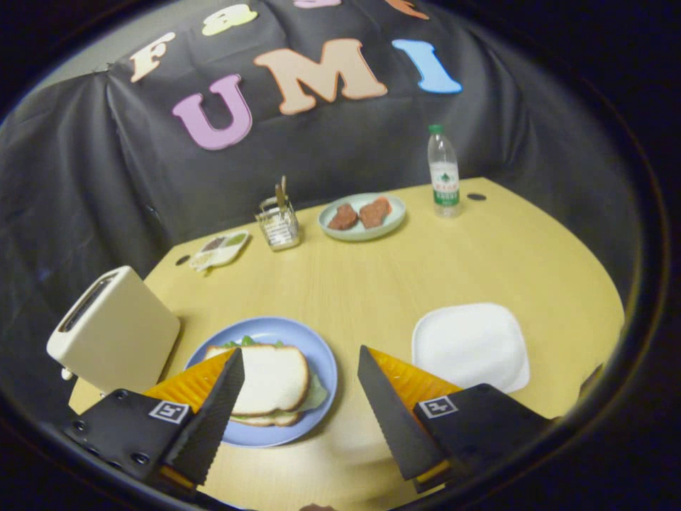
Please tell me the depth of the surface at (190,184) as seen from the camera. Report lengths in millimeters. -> Approximately 737 mm.
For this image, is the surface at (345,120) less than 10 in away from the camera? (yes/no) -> No.
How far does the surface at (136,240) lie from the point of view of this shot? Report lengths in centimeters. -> Approximately 71.7 cm.
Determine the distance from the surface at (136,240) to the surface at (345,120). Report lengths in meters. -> Approximately 0.993 m.
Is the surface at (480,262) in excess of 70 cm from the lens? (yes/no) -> No.
